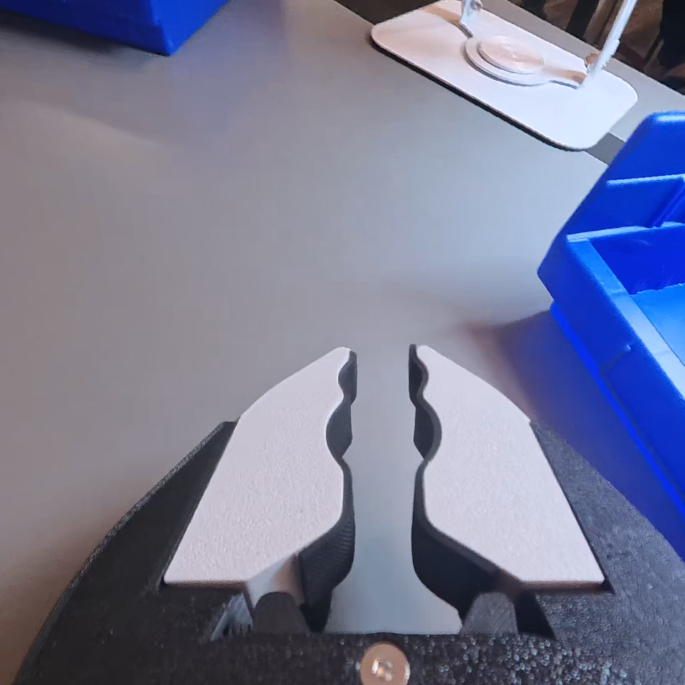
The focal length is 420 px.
Find the distance between the spot at pixel (x=546, y=407) and the spot at pixel (x=665, y=460). Report lengths in millimetres.
55

ok so the spot at pixel (x=194, y=478) and the spot at pixel (x=665, y=460), which one is further away from the camera in this shot
spot at pixel (x=665, y=460)

Who's closer to the camera, the spot at pixel (x=397, y=336) or the spot at pixel (x=634, y=556)?
spot at pixel (x=634, y=556)

Need depth of the spot at pixel (x=526, y=563) from the camera. Report lengths in millimetres.
60

The spot at pixel (x=546, y=407) — depth (millimetres)?
197

